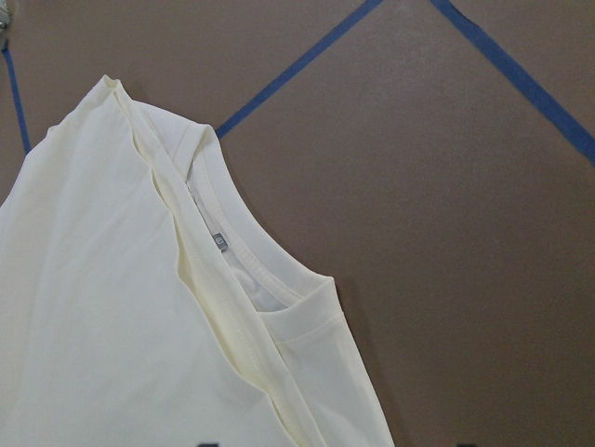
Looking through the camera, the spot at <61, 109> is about 18.4 inches away.
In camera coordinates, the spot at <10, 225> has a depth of 17.7 inches.
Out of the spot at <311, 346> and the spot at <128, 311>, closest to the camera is the spot at <311, 346>.
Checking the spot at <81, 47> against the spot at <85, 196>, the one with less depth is the spot at <85, 196>.
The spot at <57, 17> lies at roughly 20.5 inches from the camera.
